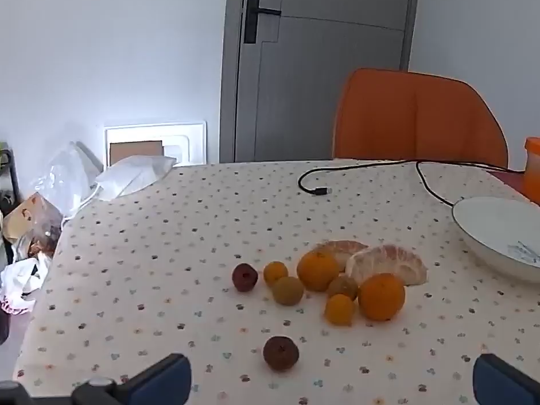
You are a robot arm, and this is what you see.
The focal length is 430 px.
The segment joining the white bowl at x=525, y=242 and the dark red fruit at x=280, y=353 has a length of 15.6 in.
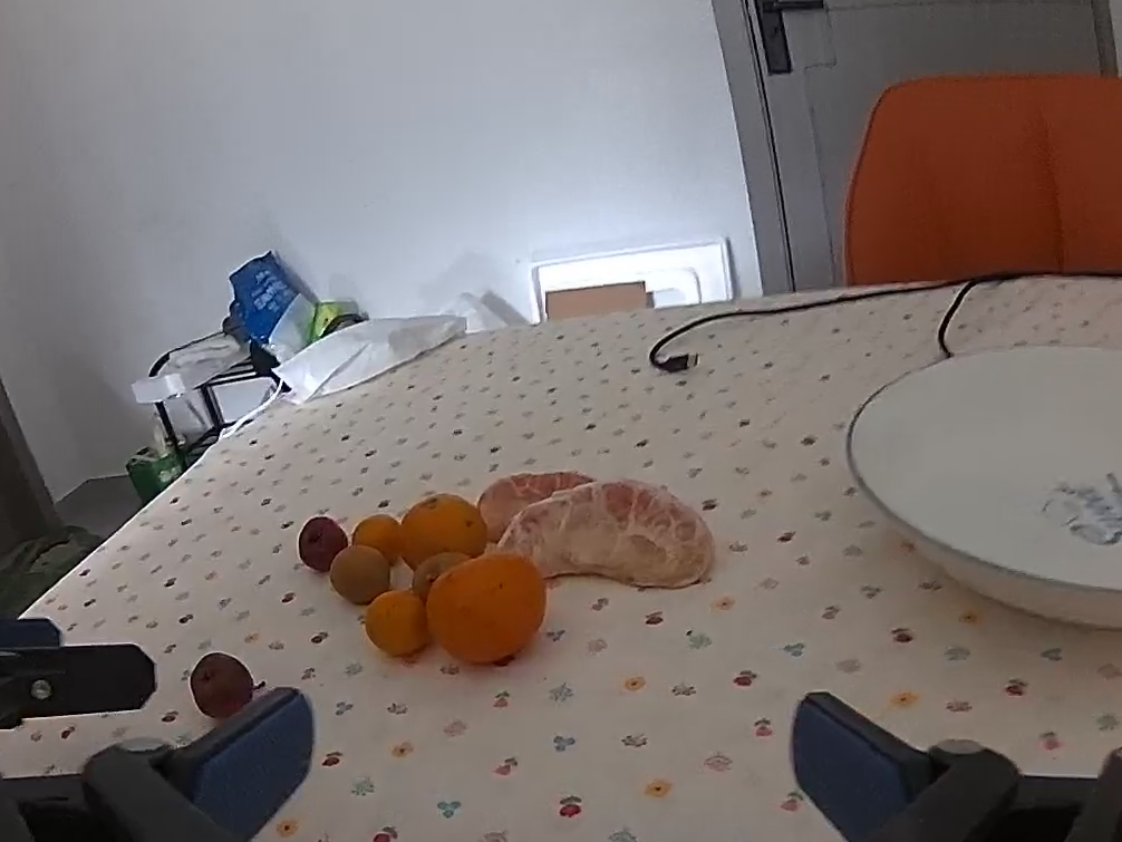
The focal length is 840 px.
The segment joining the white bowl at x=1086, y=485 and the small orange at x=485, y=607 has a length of 10.0 in.
